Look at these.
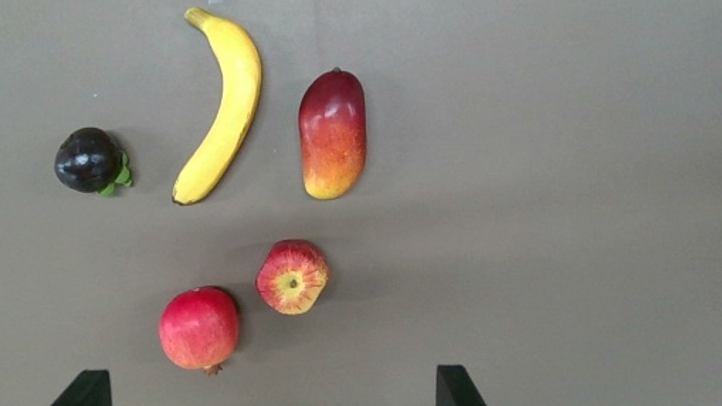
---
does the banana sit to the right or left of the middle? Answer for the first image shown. Left.
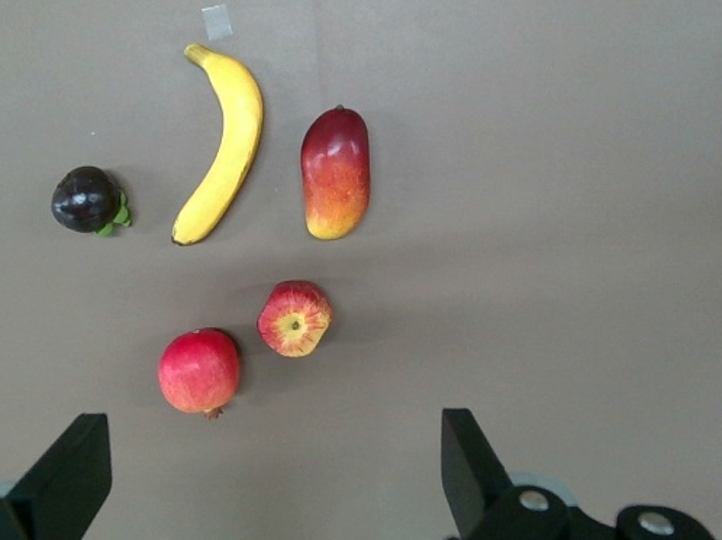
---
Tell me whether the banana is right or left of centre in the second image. Left.
